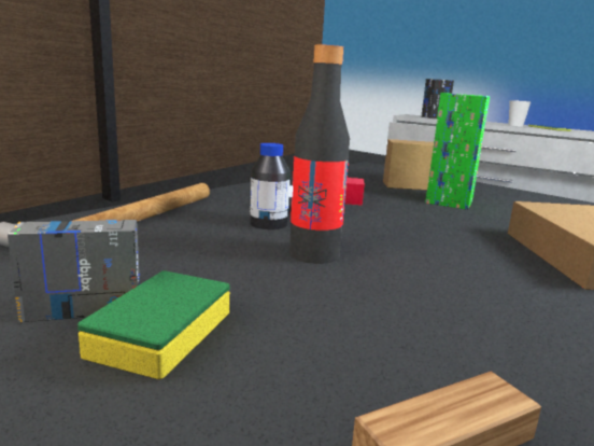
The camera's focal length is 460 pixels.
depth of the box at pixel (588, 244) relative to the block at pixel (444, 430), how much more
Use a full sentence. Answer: Along the optical axis, the box at pixel (588, 244) is offset behind the block at pixel (444, 430) by 0.246 m.
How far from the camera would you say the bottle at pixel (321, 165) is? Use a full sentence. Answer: From the lens, the bottle at pixel (321, 165) is about 0.484 m away.
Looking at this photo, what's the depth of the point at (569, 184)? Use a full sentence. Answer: The point at (569, 184) has a depth from the camera of 1.733 m.
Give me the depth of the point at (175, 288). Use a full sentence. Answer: Looking through the camera, the point at (175, 288) is about 0.376 m away.
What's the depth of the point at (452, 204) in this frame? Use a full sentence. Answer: The distance between the camera and the point at (452, 204) comes out to 0.797 m.
